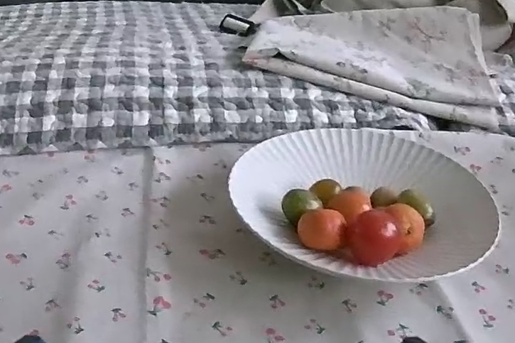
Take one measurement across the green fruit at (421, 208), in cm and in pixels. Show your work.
Real span ≈ 3.5 cm
Edge pixels: (402, 191), (435, 220)
Apparent span = √((435 − 402)² + (220 − 191)²) = 44 px
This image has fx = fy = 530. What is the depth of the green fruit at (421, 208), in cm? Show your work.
Depth = focal length × real span ÷ apparent span = 530 × 3.5 ÷ 44 = 42.2 cm
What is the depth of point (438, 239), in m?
0.38
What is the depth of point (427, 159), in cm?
45.4
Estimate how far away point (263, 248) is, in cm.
40.7
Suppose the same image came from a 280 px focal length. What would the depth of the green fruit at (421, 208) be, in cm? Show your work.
Depth = focal length × real span ÷ apparent span = 280 × 3.5 ÷ 44 = 22.3 cm
